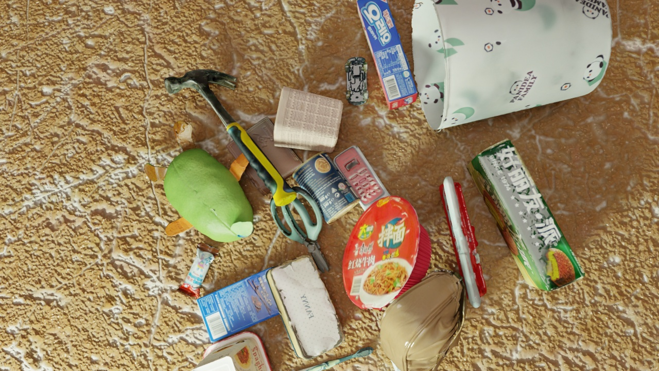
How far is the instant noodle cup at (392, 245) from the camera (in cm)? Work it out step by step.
Opposite edges: (386, 196), (386, 305)
Actual size ≈ 18.2 cm
Apparent size = 305 − 196 = 109 px
Focal length ≈ 470 px
Depth = focal length × actual size / apparent size = 470 × 18.2 / 109 = 78.5 cm
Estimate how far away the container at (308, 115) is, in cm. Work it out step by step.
Opposite edges: (275, 116), (339, 127)
Actual size ≈ 11.7 cm
Apparent size = √((339 − 275)² + (127 − 116)²) = 65 px
Depth = focal length × actual size / apparent size = 470 × 11.7 / 65 = 84.6 cm
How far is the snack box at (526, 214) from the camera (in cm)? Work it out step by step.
Opposite edges: (485, 149), (559, 287)
Actual size ≈ 25.9 cm
Apparent size = √((559 − 485)² + (287 − 149)²) = 157 px
Depth = focal length × actual size / apparent size = 470 × 25.9 / 157 = 77.5 cm
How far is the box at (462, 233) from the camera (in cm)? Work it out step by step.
Opposite edges: (447, 176), (480, 306)
Actual size ≈ 21.7 cm
Apparent size = √((480 − 447)² + (306 − 176)²) = 134 px
Depth = focal length × actual size / apparent size = 470 × 21.7 / 134 = 76.1 cm
